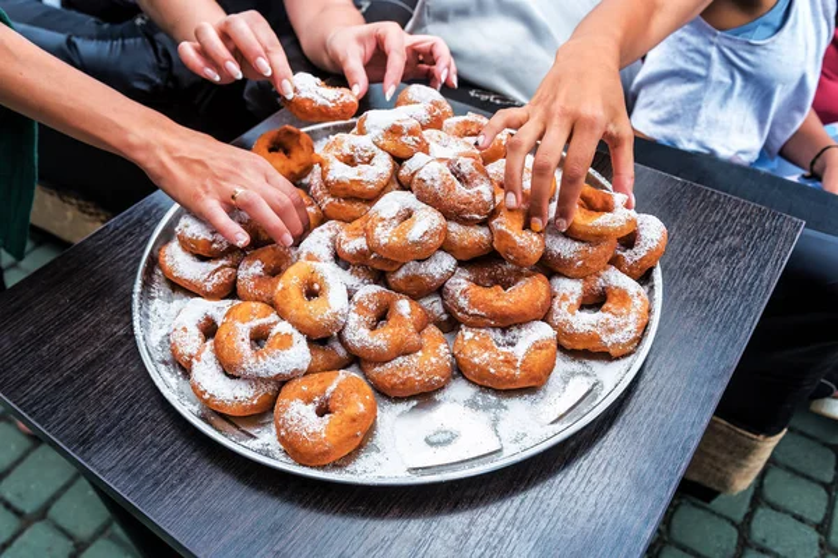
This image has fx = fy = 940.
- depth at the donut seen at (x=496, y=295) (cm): 79.4
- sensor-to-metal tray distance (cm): 76.7
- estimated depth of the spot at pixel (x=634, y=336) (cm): 80.1
